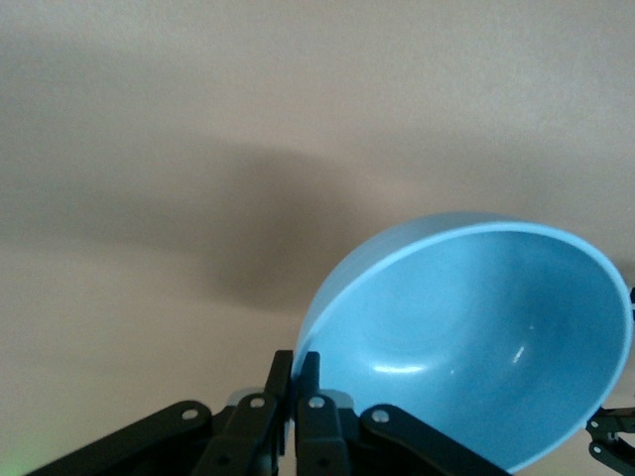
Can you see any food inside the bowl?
No, the bowl looks empty.

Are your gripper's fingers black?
Yes, the gripper's fingers are black.

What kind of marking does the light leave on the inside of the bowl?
Shiny white highlights

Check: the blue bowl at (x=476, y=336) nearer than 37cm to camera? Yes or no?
Yes.

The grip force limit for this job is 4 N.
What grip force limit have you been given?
4 N

